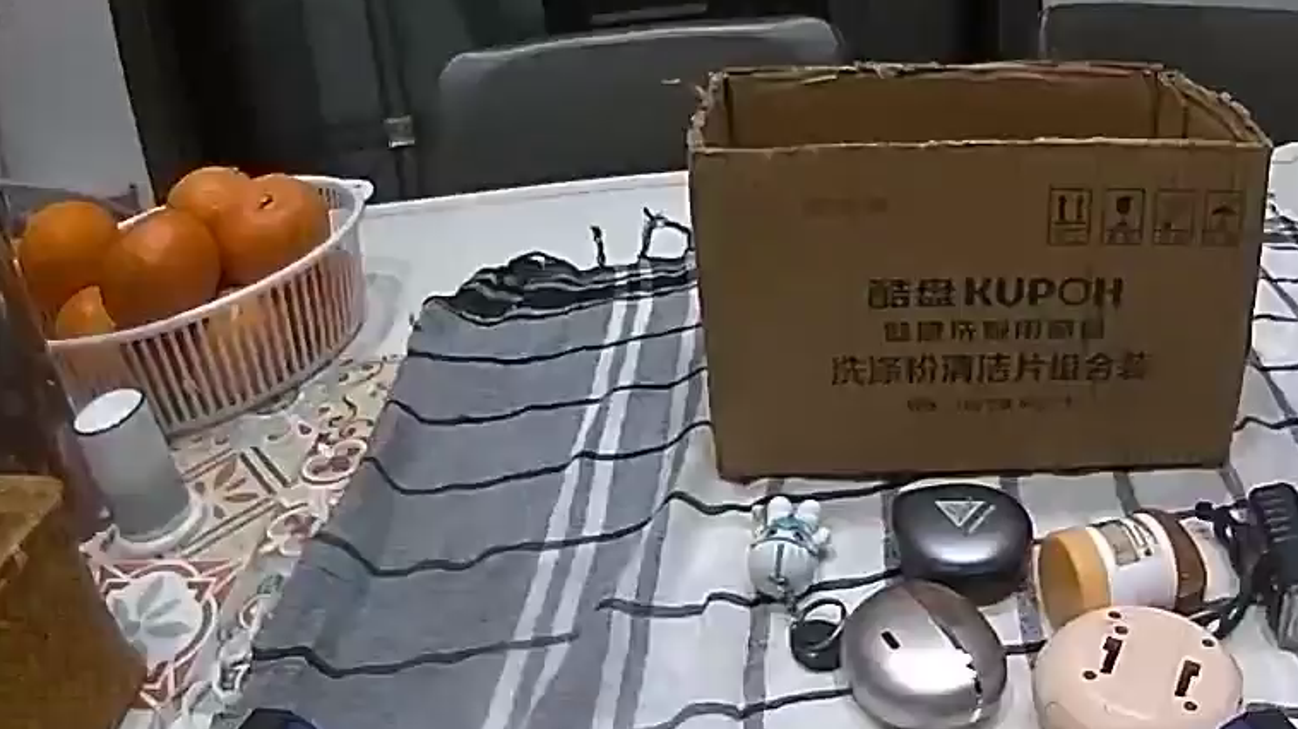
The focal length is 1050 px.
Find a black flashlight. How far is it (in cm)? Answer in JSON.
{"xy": [1288, 565], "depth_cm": 34.8}
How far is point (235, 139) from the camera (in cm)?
172.3
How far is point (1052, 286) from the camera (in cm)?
40.1
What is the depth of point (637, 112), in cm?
85.0
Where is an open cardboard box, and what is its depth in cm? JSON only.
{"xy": [976, 276], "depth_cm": 40.0}
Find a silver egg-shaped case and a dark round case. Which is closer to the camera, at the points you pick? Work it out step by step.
Silver egg-shaped case: pixel (930, 675), depth ≈ 32.3 cm
Dark round case: pixel (959, 531), depth ≈ 38.2 cm
Compare the depths: 32.3 < 38.2
Closer: silver egg-shaped case
